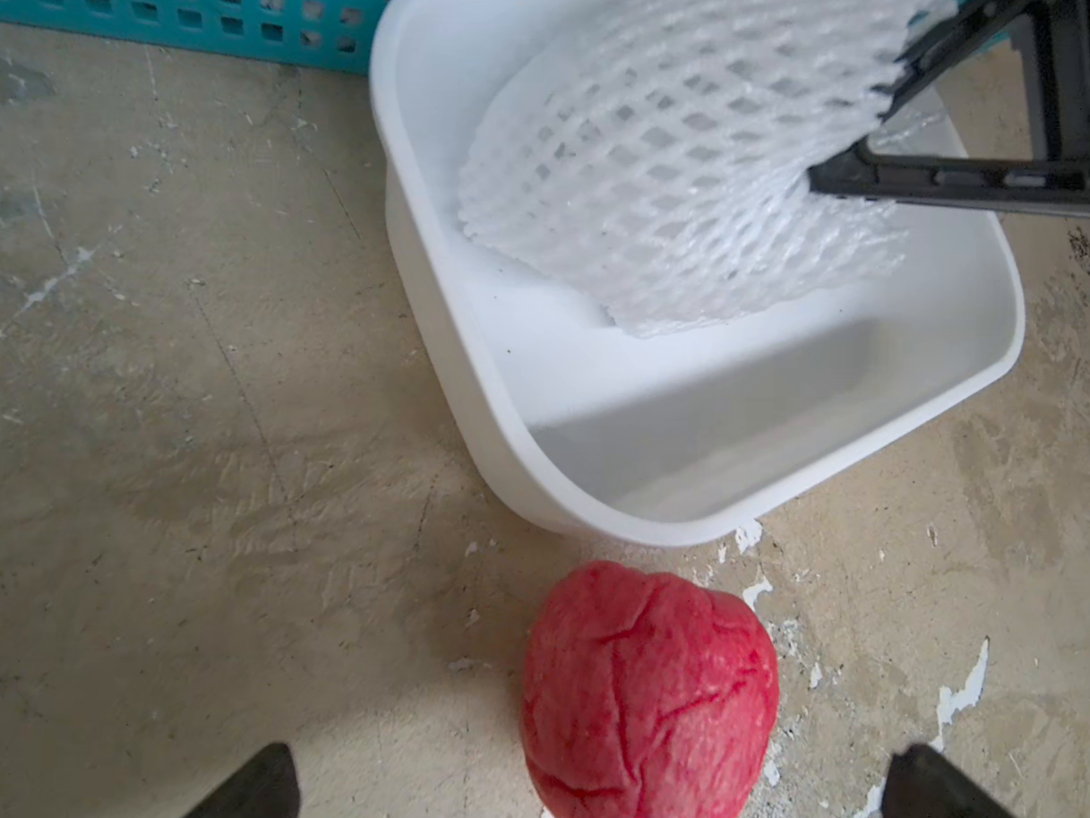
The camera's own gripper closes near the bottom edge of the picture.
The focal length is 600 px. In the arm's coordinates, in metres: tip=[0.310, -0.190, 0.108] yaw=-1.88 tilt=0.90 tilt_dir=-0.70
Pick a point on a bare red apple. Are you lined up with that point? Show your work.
Bare red apple: at (649, 713)
Spot straight below the gripper: (454, 731)
Gap right in the image ≈ 0.030 m
Gap up in the image ≈ 0.007 m
Image right, in the arm's axes = (cos(yaw), sin(yaw)) = (cos(-1.88), sin(-1.88)) = (-0.304, -0.953)
Image up, in the arm's axes = (-sin(yaw), cos(yaw)) = (0.953, -0.304)
Move = gap right × image right + gap up × image up = 0.030 × (-0.304, -0.953) + 0.007 × (0.953, -0.304) = (-0.002, -0.031) m
Target = tip + move = (0.310, -0.190) + (-0.002, -0.031) = (0.308, -0.221) m
Distance to move = √((-0.002)² + (-0.031)²) = 0.031 m
Lined up (within 0.02 m)? 0.031 ≥ 0.02, so no
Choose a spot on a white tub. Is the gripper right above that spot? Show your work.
White tub: at (671, 430)
Spot straight below the gripper: (454, 731)
Gap right in the image ≈ 0.075 m
Gap up in the image ≈ 0.097 m
Image right, in the arm's axes = (cos(yaw), sin(yaw)) = (cos(-1.88), sin(-1.88)) = (-0.304, -0.953)
Image up, in the arm's axes = (-sin(yaw), cos(yaw)) = (0.953, -0.304)
Move = gap right × image right + gap up × image up = 0.075 × (-0.304, -0.953) + 0.097 × (0.953, -0.304) = (0.070, -0.101) m
Target = tip + move = (0.310, -0.190) + (0.070, -0.101) = (0.380, -0.291) m
Distance to move = √(0.070² + (-0.101)²) = 0.123 m
Lined up (within 0.02 m)? 0.123 ≥ 0.02, so no
